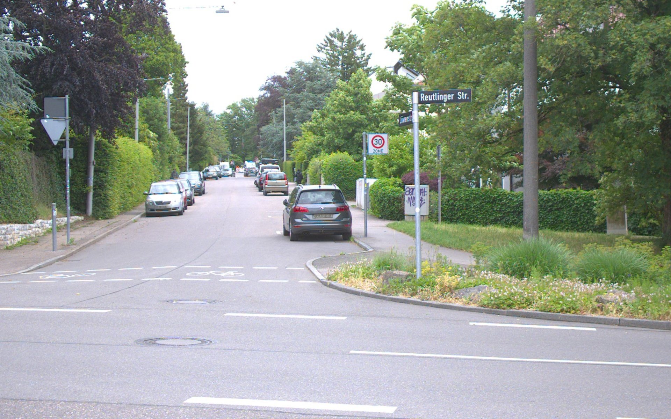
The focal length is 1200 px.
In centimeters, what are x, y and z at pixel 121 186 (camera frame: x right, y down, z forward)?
(-878, -77, 4968)

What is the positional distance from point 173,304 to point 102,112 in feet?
93.9

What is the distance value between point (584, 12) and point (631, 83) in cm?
320

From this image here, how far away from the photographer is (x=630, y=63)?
91.5 ft

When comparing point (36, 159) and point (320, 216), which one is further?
point (36, 159)

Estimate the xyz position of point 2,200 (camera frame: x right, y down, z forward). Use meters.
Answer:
(-9.33, -0.14, 33.81)

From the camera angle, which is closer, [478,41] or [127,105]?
[478,41]

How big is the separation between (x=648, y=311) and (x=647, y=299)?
0.50 metres

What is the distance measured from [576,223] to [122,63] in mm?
17908

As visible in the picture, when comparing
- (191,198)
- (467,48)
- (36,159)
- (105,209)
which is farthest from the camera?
(191,198)

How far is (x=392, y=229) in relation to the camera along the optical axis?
3761 centimetres

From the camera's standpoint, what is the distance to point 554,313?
1538cm

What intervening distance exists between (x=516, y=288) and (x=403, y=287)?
1.97 meters

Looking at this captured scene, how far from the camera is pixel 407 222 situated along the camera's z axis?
3890 centimetres

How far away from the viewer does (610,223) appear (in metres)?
36.7

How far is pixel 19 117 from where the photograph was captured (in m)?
35.8

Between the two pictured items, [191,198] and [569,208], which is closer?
[569,208]

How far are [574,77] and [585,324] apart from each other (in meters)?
16.0

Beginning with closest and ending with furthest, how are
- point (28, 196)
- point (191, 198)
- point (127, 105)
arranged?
point (28, 196)
point (127, 105)
point (191, 198)

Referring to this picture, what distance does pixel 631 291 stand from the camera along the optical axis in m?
15.7

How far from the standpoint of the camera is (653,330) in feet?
47.5

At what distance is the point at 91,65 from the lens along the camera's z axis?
42069mm

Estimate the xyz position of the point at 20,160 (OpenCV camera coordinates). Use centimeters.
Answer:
(-995, -141, 3804)
